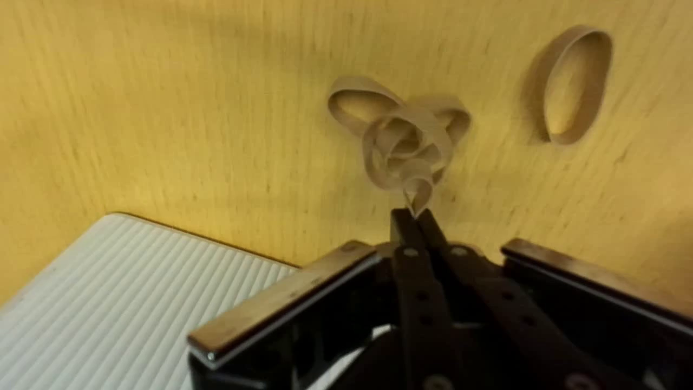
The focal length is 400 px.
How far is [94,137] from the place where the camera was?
0.237 metres

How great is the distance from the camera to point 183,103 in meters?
0.216

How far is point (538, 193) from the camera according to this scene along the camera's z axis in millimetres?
217

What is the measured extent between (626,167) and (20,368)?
299 millimetres

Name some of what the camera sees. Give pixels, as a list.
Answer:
- single loose band (579, 87)
- tan rubber band (422, 190)

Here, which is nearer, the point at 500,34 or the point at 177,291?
the point at 500,34

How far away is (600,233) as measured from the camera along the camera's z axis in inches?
8.88

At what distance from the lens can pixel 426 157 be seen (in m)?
0.202

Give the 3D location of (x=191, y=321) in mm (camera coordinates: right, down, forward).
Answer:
(-84, 68, 215)

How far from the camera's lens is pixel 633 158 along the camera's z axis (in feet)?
0.652

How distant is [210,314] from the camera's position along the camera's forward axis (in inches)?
8.77

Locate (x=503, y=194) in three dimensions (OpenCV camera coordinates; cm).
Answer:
(8.7, 0.0, 22.0)

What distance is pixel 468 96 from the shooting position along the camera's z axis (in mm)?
193

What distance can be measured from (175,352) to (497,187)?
18.9 cm

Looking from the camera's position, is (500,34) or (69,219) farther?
(69,219)

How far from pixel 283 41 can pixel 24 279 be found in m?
0.304

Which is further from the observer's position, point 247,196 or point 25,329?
point 247,196
